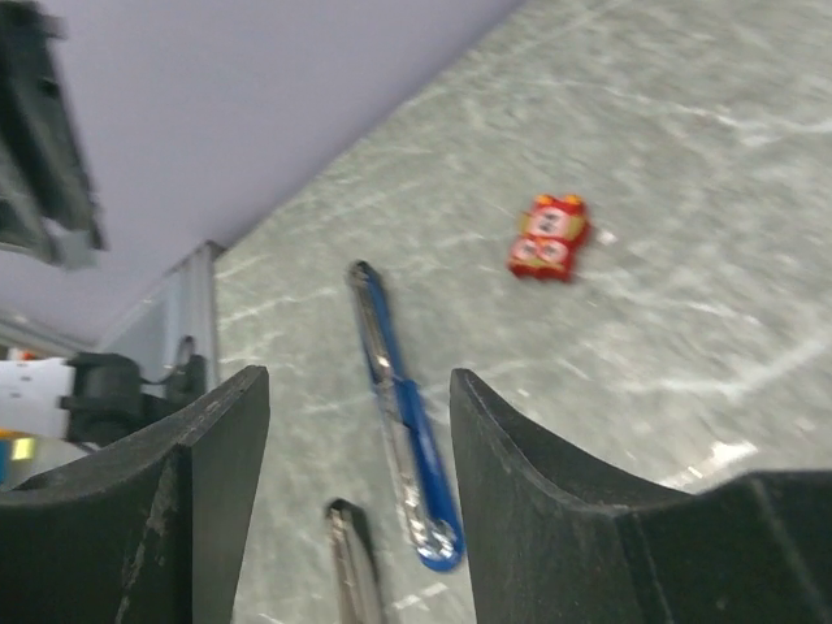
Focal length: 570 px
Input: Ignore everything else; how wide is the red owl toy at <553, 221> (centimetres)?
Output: 5.0 cm
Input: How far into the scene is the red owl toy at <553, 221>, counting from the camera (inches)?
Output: 17.6 in
